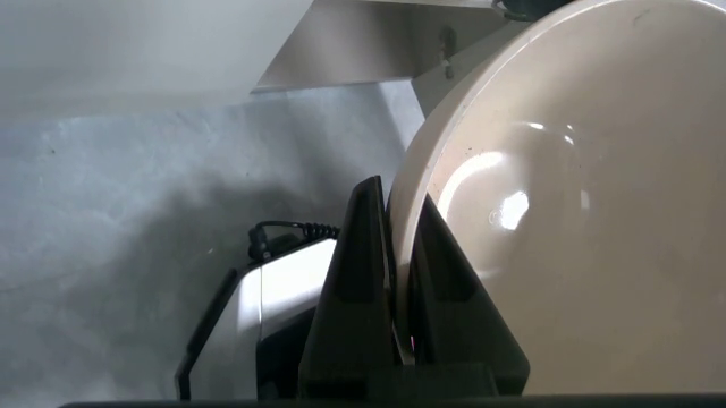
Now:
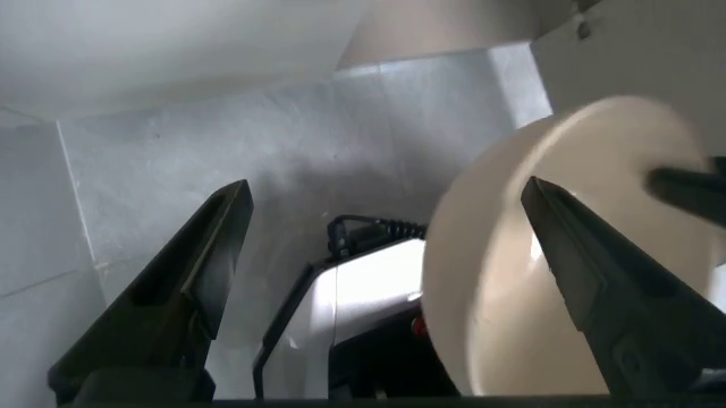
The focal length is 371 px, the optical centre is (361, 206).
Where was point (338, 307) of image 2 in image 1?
[263, 304]
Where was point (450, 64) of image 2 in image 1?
[348, 93]
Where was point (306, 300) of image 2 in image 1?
[233, 301]
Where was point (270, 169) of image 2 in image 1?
[182, 186]
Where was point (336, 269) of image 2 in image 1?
[260, 269]
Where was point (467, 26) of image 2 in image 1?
[362, 63]
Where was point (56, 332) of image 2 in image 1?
out of view
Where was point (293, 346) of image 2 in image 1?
[219, 347]
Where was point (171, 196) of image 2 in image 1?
[71, 215]
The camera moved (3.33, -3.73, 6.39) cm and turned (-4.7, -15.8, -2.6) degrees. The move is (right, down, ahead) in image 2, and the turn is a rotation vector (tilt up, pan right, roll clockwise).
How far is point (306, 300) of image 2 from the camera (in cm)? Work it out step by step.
Match in image 1: (233, 301)
Lens distortion: small
Without the rotation = (233, 301) rotated by (4.7, 15.8, 2.6) degrees = (338, 262)
Disparity in y = 262 - 300 = -38 px
Pixels from centre = 262 - 206 = 56 px
Depth = (focal length * move down - pixels from centre * move ahead) / disparity = (371 * (-3.73) - 56 * 6.39) / (-38) = (-1383.83 - 357.84) / (-38) = -1741.67 / (-38) = 45.8 cm
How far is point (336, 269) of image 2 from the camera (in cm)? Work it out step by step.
Match in image 1: (260, 269)
Lens distortion: small
Without the rotation = (260, 269) rotated by (4.7, 15.8, 2.6) degrees = (363, 234)
Disparity in y = 234 - 269 = -35 px
Pixels from centre = 234 - 206 = 28 px
Depth = (focal length * move down - pixels from centre * move ahead) / disparity = (371 * (-3.73) - 28 * 6.39) / (-35) = (-1383.83 - 178.92) / (-35) = -1562.75 / (-35) = 44.6 cm
